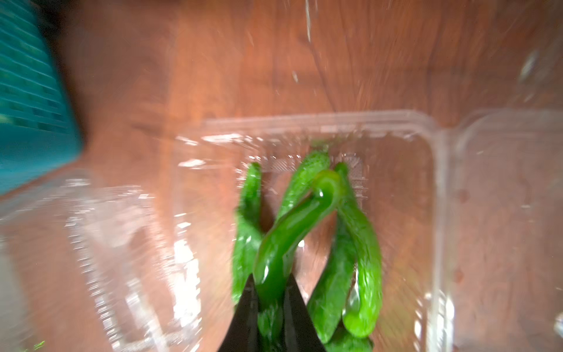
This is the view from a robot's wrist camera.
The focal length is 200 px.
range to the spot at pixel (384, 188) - 140 millimetres.
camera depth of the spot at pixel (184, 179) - 164 millimetres.
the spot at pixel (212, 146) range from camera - 158 millimetres.
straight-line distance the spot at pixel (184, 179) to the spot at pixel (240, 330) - 127 millimetres.
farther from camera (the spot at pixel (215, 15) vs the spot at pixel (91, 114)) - The spot at pixel (91, 114).
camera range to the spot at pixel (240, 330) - 63 millimetres.
